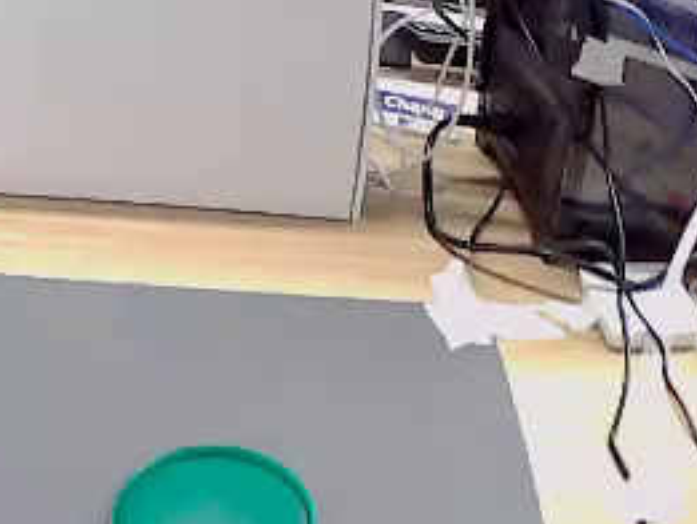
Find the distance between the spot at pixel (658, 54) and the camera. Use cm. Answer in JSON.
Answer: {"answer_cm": 44.6}
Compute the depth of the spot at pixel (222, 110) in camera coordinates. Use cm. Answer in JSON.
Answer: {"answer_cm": 48.1}
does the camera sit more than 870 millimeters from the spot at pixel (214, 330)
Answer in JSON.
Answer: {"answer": false}
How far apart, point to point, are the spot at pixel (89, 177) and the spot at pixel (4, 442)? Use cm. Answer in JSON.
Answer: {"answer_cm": 23.4}
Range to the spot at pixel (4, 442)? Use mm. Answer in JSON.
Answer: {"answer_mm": 321}
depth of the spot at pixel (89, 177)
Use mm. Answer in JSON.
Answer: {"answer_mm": 503}
